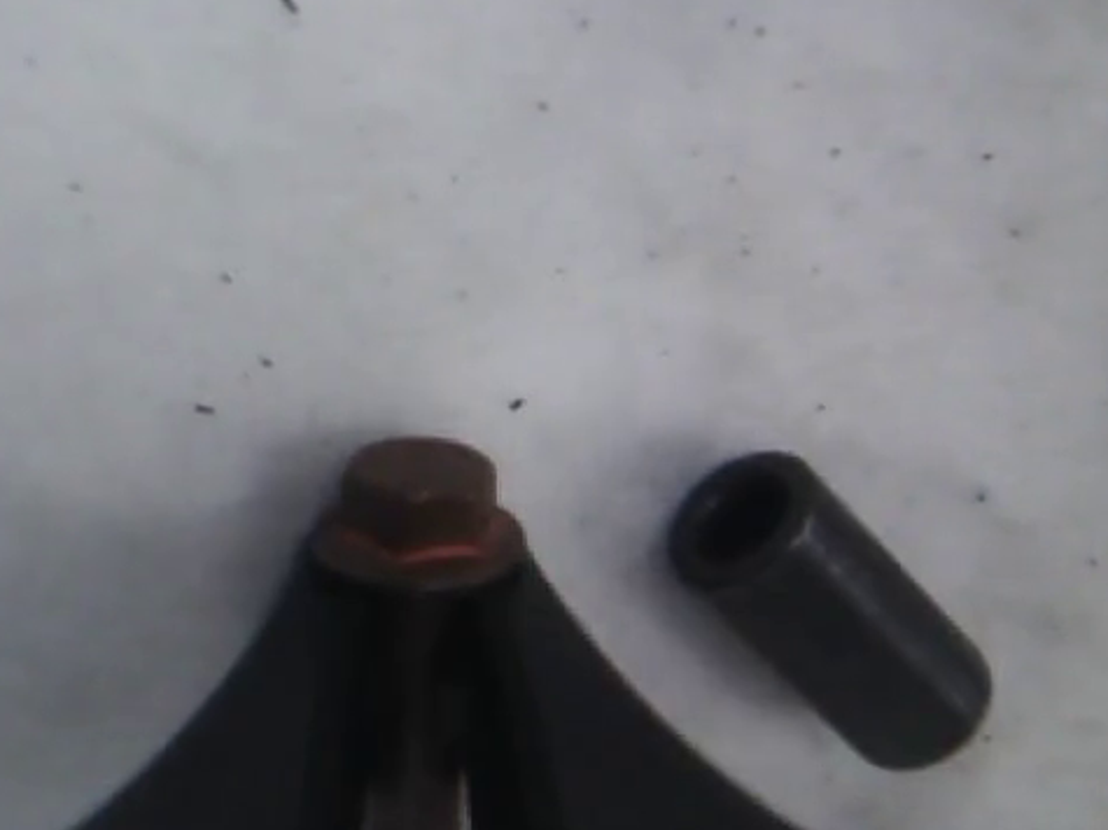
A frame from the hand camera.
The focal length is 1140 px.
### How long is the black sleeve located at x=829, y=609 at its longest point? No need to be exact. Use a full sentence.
In the real world, the longest dimension of the black sleeve located at x=829, y=609 is about 4 cm.

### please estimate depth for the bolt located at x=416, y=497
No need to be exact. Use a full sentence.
From where the picture was taken, the bolt located at x=416, y=497 is about 10 cm away.

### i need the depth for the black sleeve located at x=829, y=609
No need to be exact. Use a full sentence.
In camera coordinates, the black sleeve located at x=829, y=609 has a depth of 11 cm.

